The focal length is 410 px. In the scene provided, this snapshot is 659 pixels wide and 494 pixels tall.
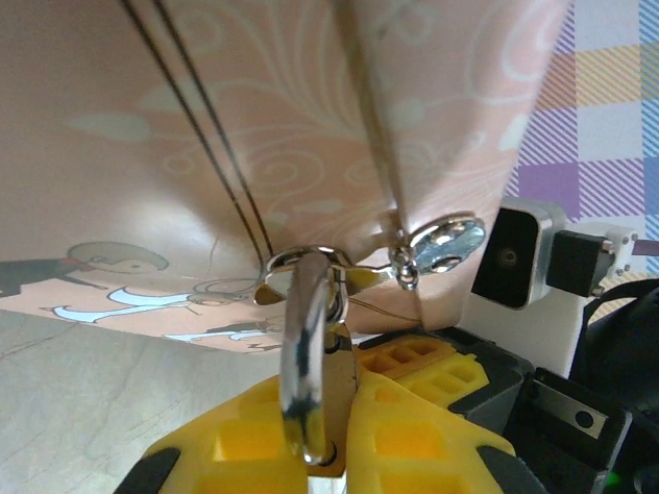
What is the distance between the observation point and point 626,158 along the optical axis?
2.082ft

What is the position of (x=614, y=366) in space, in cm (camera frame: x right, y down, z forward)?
(14.1, 5.9, 20.2)

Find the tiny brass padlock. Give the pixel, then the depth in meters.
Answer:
(306, 351), 0.061 meters

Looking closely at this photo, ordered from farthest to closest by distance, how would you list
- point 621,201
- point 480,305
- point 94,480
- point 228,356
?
point 621,201 → point 228,356 → point 480,305 → point 94,480

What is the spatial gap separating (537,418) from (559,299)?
48mm

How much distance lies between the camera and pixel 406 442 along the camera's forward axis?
7.2cm

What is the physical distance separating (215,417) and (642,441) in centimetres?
21.4

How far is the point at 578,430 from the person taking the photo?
153 mm

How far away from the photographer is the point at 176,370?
0.603ft

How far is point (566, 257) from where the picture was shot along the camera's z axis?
15.9 cm

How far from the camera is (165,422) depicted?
0.175 metres

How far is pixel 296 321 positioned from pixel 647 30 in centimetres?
82.8

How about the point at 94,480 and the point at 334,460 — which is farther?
the point at 94,480

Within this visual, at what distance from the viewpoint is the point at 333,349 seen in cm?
9.0

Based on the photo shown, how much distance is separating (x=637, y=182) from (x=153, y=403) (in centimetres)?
73.4

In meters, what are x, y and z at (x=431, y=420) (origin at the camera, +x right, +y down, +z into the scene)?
(0.018, 0.030, 0.071)

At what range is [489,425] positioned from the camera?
137 mm

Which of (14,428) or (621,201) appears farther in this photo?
(621,201)
